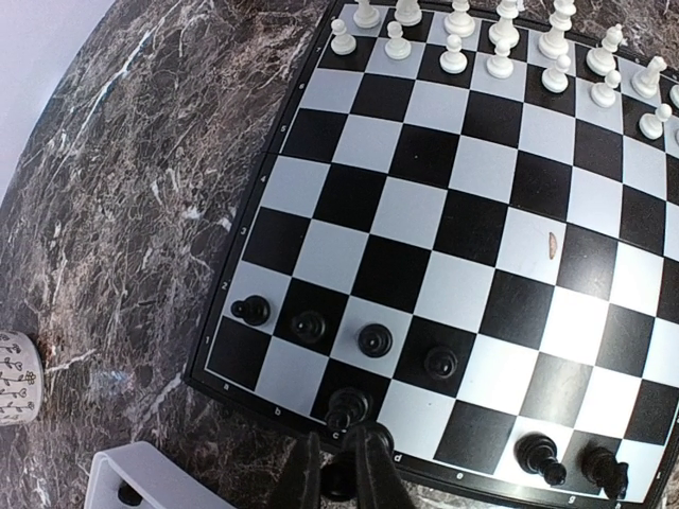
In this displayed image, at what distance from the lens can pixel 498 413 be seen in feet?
0.47

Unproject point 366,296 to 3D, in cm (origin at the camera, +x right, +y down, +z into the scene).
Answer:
(1.7, 1.9, 17.2)

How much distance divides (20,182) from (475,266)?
0.47 metres

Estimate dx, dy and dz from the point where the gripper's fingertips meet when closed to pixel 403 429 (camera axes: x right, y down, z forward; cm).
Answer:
(3.1, 2.7, 6.2)

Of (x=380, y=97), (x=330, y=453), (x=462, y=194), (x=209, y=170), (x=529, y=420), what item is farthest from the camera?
(x=209, y=170)

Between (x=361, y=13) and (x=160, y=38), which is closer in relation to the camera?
(x=361, y=13)

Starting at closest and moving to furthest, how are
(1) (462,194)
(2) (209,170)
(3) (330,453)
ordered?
(3) (330,453) → (1) (462,194) → (2) (209,170)

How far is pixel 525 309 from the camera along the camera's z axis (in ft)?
0.49

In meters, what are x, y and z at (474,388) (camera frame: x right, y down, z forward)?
(0.066, 0.061, 0.150)

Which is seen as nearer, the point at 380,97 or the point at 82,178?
the point at 380,97

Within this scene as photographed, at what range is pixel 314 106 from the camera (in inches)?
7.98

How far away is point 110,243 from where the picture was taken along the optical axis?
0.24 metres

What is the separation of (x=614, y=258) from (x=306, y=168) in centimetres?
17.0

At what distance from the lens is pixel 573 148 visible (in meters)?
0.16

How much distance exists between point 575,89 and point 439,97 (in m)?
0.08

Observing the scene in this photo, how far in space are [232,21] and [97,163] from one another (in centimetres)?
17.3

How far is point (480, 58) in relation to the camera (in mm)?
182

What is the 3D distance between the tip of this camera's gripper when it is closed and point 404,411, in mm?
73

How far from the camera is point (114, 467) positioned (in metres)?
0.16

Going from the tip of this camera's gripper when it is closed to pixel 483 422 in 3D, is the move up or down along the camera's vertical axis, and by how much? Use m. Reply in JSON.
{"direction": "down", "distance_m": 0.022}

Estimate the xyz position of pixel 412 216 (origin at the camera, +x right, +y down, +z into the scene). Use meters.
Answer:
(0.040, -0.019, 0.174)

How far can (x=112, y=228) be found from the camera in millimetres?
248

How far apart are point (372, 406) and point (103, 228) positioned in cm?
23.9

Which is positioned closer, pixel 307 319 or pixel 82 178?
pixel 307 319

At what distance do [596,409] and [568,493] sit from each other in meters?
0.04

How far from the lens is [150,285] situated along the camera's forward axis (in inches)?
8.93

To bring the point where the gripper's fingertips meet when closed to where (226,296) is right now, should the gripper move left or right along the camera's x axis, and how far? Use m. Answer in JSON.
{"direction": "left", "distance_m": 0.059}
